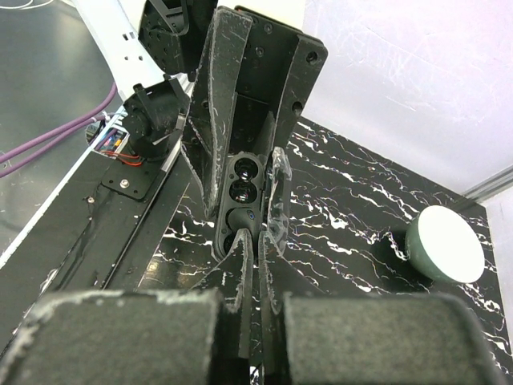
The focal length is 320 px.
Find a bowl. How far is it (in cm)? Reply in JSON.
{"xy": [444, 249], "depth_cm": 63.8}
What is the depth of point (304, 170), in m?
0.653
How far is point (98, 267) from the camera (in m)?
0.434
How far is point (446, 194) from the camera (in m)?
0.780
